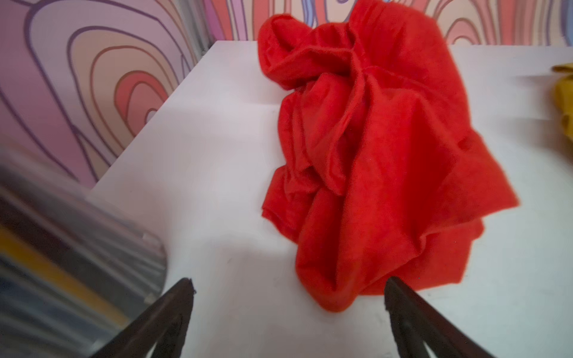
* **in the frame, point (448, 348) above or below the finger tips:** below
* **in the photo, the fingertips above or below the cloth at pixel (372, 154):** below
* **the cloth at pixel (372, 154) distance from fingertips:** 8.7 cm
